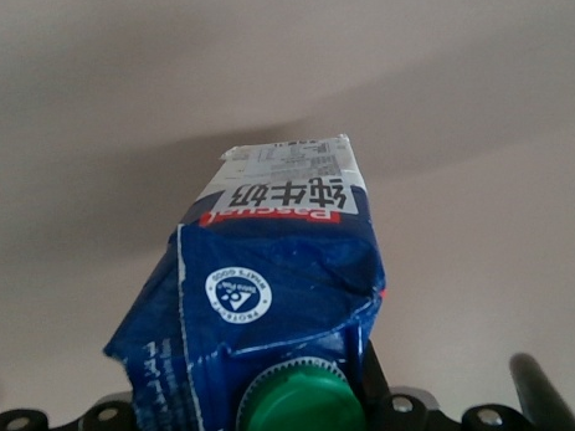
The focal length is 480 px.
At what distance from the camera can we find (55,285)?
0.417m

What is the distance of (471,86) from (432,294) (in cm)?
20.5

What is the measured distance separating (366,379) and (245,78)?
26.9cm

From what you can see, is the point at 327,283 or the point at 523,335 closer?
the point at 327,283

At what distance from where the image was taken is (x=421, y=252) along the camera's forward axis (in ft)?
1.453

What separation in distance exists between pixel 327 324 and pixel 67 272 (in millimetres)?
353

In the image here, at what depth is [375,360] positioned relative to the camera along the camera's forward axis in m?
0.143

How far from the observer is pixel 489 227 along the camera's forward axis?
0.438 metres

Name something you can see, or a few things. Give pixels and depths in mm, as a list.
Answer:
- green cap [296, 426]: 114 mm

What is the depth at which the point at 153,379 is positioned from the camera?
0.116 m

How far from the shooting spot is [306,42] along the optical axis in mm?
341

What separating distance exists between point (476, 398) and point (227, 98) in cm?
44.0

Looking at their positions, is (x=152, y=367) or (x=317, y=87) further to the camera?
(x=317, y=87)

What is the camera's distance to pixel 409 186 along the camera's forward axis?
0.408 m

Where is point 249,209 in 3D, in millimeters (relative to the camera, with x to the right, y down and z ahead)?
(-12, -2, 158)

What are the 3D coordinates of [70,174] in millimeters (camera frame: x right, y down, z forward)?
(-165, -32, 371)

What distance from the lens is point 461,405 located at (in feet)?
1.816

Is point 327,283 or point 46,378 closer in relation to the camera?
point 327,283
